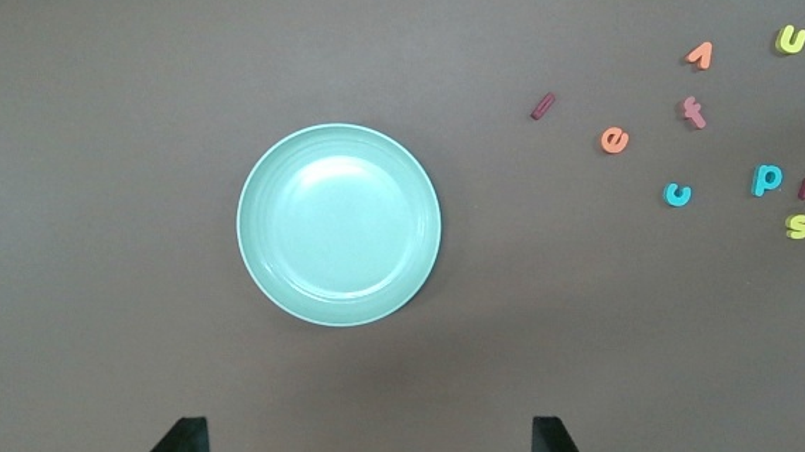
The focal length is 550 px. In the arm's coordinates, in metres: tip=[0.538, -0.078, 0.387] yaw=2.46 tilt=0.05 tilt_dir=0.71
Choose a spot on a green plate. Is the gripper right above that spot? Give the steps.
Green plate: pixel (338, 216)
Spot straight below the gripper: (400, 231)
Gap right in the image ≈ -0.061 m
Gap up in the image ≈ 0.016 m
Image right, in the arm's axes = (cos(yaw), sin(yaw)) = (cos(2.46), sin(2.46)) = (-0.777, 0.630)
Image up, in the arm's axes = (-sin(yaw), cos(yaw)) = (-0.630, -0.777)
Move = gap right × image right + gap up × image up = -0.061 × (-0.777, 0.630) + 0.016 × (-0.630, -0.777) = (0.037, -0.051) m
Target = tip + move = (0.538, -0.078) + (0.037, -0.051) = (0.575, -0.129) m
Distance to move = √(0.037² + (-0.051)²) = 0.063 m
Lined up (within 0.02 m)? 0.063 ≥ 0.02, so no
